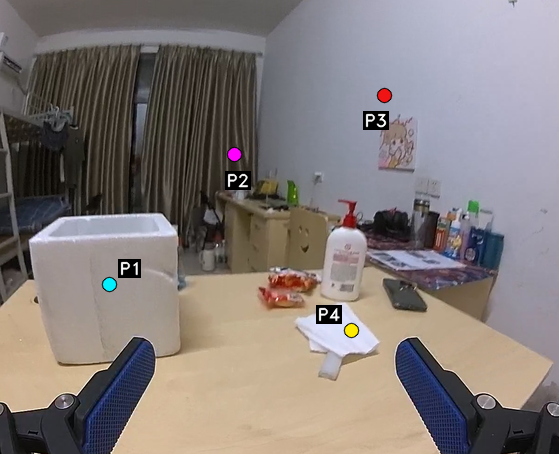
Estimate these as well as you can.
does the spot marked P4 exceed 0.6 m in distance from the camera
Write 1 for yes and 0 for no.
0
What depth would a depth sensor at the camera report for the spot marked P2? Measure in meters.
3.69 m.
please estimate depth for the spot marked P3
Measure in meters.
1.56 m.
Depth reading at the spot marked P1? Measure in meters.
0.27 m.
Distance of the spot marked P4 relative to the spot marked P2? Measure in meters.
3.54 m.
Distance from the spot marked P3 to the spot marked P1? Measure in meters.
1.77 m.
